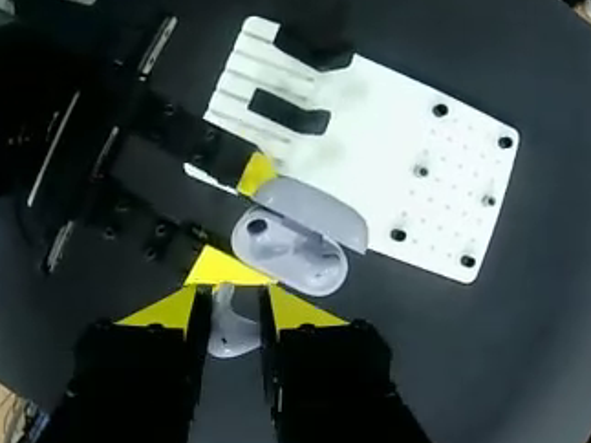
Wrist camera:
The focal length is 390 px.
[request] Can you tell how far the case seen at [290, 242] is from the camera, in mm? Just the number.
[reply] 156
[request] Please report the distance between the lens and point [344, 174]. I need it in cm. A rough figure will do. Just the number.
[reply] 34
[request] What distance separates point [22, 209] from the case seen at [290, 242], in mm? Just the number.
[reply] 317
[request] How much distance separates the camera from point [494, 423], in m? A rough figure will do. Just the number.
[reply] 0.38
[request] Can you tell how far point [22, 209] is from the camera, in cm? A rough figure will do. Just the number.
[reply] 32
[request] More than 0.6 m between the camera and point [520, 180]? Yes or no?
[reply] no
